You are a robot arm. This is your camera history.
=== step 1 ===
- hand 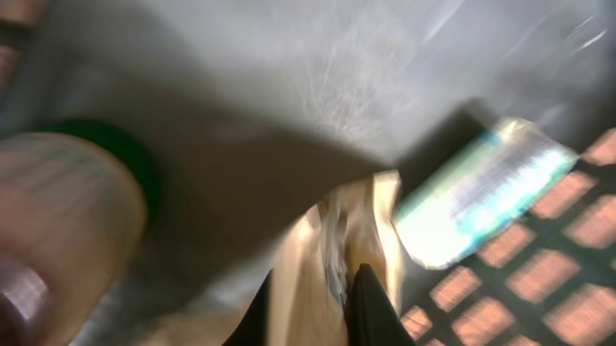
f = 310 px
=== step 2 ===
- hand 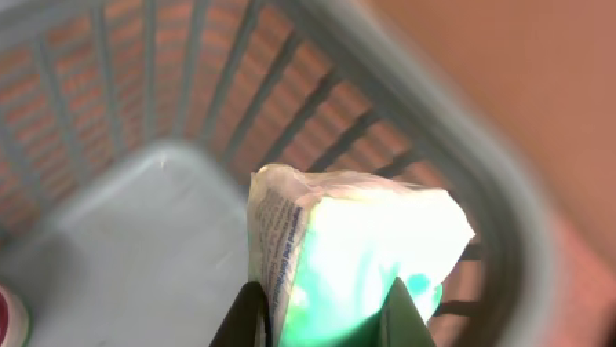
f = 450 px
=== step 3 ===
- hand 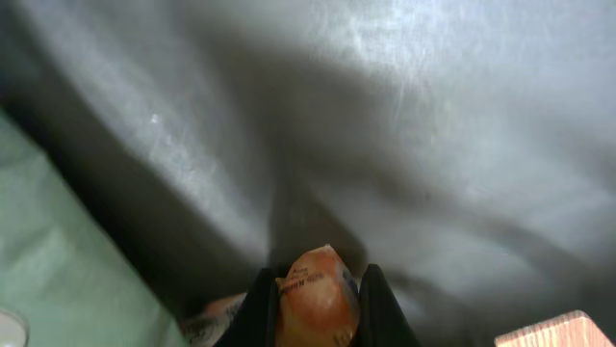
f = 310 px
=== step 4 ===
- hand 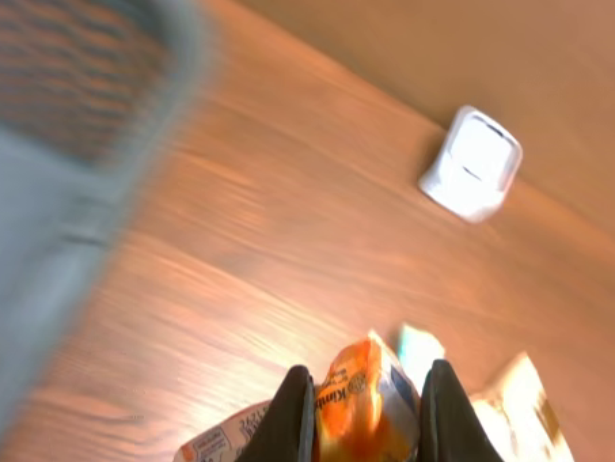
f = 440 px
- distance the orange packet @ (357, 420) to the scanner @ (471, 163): 593 mm
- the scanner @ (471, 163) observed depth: 608 mm
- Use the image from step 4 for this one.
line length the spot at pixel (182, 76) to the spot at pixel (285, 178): 327 mm
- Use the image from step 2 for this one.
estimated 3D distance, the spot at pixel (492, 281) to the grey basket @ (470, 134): 83 mm
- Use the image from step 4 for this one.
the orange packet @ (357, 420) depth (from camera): 75 mm
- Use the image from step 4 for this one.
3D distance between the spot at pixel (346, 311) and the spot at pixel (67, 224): 312 mm
